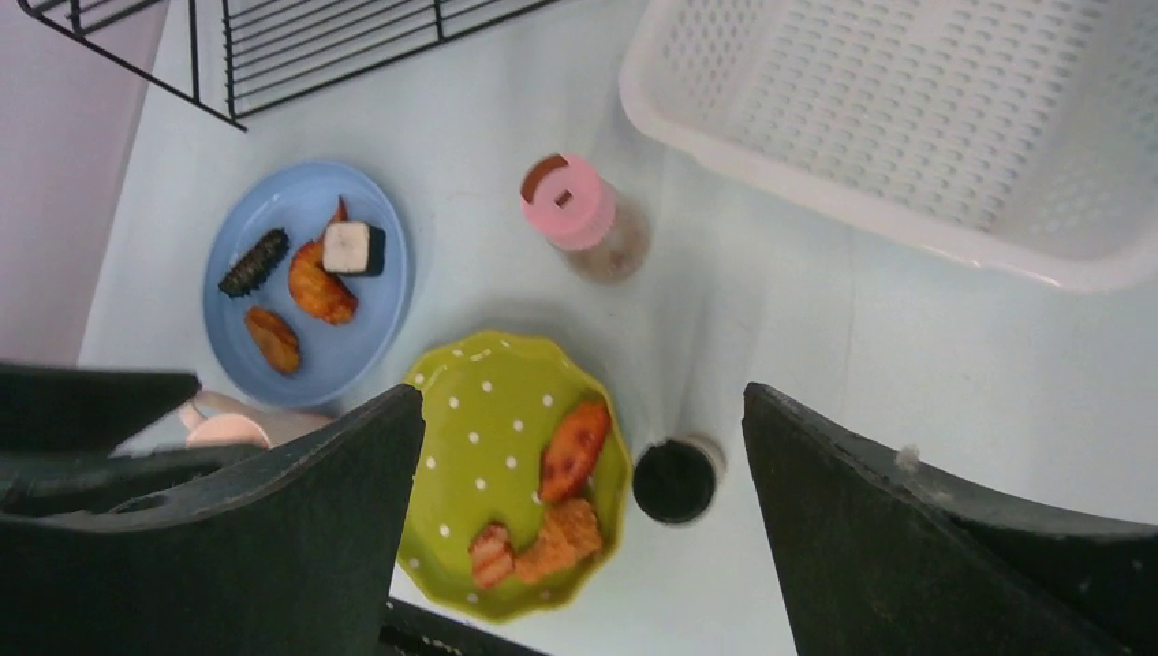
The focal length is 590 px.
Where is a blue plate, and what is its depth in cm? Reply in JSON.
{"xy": [291, 201], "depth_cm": 49.5}
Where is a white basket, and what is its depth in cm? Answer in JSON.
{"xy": [947, 119], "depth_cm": 36.3}
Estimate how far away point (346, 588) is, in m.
0.102
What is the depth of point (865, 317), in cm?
36.6
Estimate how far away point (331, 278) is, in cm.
46.5
